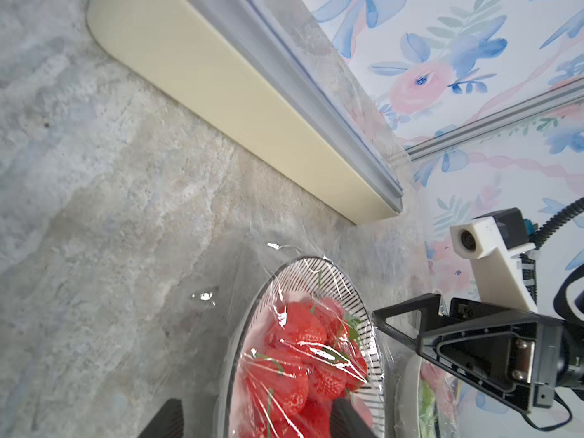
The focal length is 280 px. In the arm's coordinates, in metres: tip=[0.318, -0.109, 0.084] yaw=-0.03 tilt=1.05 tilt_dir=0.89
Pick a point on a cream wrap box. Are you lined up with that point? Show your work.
Cream wrap box: pixel (233, 94)
Where the gripper would land if it went straight down: (155, 386)
Offset right in the picture ~ 0.015 m
Offset up in the picture ~ 0.163 m
Picture right, in the arm's axes = (cos(yaw), sin(yaw)) = (cos(-0.03), sin(-0.03)) = (1.000, -0.030)
Picture up, in the arm's axes = (-sin(yaw), cos(yaw)) = (0.030, 1.000)
Move = offset right * picture right + offset up * picture up = 0.015 * (1.000, -0.030) + 0.163 * (0.030, 1.000) = (0.020, 0.163) m
New position = tip + move = (0.318, -0.109) + (0.020, 0.163) = (0.338, 0.054) m
Length of the move = sqrt(0.020**2 + 0.163**2) = 0.164 m
Lined up (within 0.02 m)? 0.164 >= 0.02, so no
